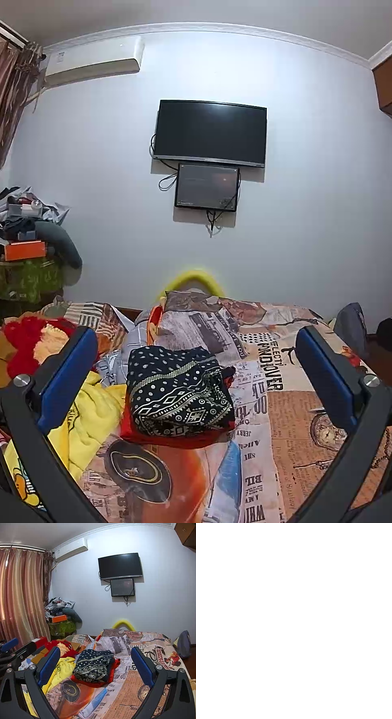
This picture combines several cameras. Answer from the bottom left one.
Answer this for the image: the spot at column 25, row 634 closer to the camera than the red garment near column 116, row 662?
no

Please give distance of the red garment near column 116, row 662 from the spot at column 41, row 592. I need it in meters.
Best guess: 2.059 m.

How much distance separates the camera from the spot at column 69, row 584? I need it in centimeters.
It's about 186.5 cm away.

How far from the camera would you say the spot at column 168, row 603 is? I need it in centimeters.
Approximately 121.1 cm.

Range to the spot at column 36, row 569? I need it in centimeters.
Roughly 152.2 cm.

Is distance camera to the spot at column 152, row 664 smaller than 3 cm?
no

